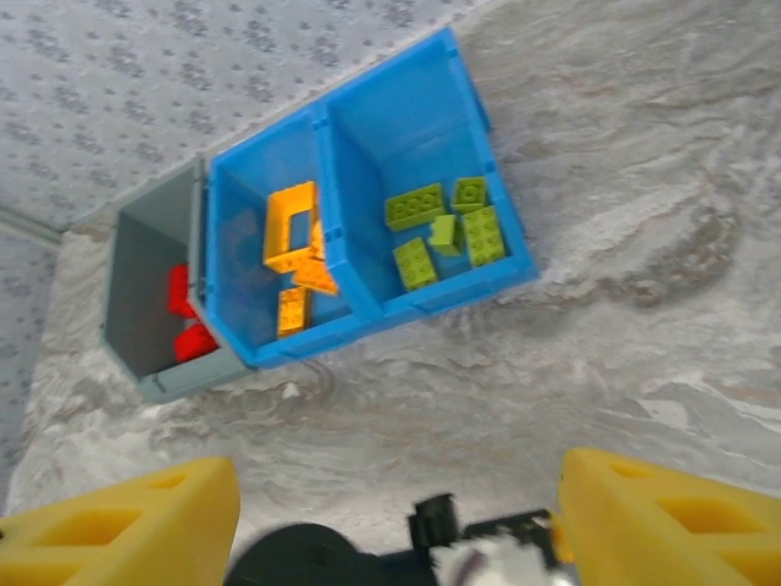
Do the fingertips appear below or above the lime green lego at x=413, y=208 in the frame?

Below.

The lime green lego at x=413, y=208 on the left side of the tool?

No.

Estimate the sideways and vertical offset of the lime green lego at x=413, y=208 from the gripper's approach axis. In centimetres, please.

2.3 cm to the right, 6.3 cm down.

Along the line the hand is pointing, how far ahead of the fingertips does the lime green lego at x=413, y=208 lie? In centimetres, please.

43.0 cm.

